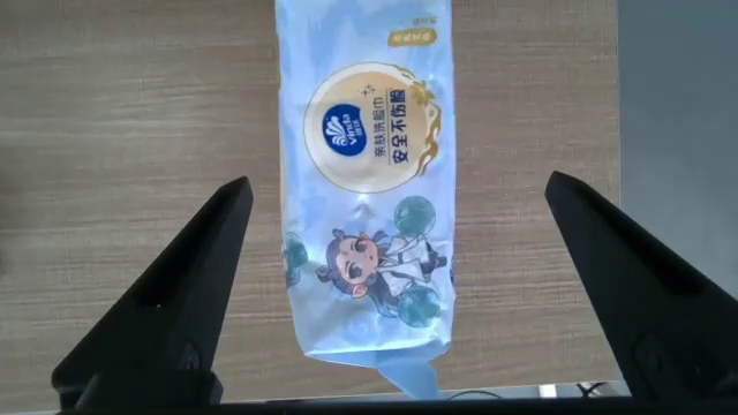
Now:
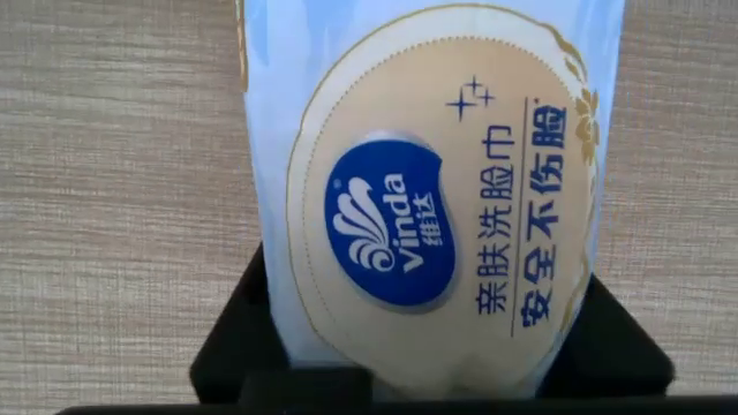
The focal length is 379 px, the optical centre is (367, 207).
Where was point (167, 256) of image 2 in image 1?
hidden
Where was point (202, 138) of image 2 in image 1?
[233, 136]
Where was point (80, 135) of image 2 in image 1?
[160, 142]
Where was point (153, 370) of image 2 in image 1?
hidden
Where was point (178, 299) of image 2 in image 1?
hidden
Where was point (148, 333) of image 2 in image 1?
hidden
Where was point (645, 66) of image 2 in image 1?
[506, 62]
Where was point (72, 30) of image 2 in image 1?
[152, 80]
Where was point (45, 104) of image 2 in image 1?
[139, 125]
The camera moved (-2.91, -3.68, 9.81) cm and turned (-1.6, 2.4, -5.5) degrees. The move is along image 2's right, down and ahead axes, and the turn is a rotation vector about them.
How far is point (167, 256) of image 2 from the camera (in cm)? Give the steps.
Match in image 1: hidden, so can't triangulate
Estimated depth ≈ 16.9 cm
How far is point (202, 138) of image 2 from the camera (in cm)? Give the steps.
Match in image 1: (233, 136)
Lens distortion: small
With the camera's turn undone = (233, 136) rotated by (1.6, -2.4, 5.5) degrees = (222, 110)
Parallax in y = 110 - 138 = -28 px
Pixels from centre = 110 - 207 = -97 px
Depth = (focal length × move down - pixels from centre × move ahead) / parallax = (379 × (-3.68) - (-97) × 9.81) / (-28) = (-1394.72 - (-951.57)) / (-28) = -443.15 / (-28) = 15.8 cm
